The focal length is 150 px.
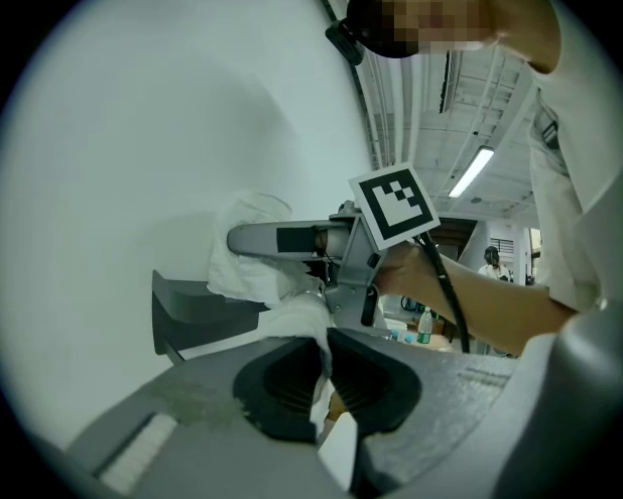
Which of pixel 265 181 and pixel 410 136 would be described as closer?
pixel 265 181

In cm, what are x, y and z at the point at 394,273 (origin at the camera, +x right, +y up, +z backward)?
(8.3, -2.4, -13.9)

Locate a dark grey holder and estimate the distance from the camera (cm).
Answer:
[195,313], 8.5 cm

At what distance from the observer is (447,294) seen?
0.12 metres

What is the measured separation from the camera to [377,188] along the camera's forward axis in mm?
110

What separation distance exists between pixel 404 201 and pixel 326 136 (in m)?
0.49

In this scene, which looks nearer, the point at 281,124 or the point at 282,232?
the point at 282,232

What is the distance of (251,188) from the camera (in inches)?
8.93

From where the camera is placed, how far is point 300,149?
331mm

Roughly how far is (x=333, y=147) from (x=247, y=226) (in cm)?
54.4

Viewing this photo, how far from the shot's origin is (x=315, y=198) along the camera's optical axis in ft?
1.37

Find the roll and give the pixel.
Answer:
(239, 275)

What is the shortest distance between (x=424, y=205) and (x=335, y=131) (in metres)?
0.60

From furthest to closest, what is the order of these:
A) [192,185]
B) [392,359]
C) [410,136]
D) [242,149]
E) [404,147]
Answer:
[404,147]
[410,136]
[242,149]
[192,185]
[392,359]

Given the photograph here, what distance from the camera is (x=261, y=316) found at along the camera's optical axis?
10.63 inches

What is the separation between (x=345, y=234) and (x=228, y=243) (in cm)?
10.7

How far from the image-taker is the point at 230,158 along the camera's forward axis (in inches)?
7.29

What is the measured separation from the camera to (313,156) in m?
0.39

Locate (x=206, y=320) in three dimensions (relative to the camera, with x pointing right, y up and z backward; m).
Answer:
(-0.075, -0.050, -0.091)
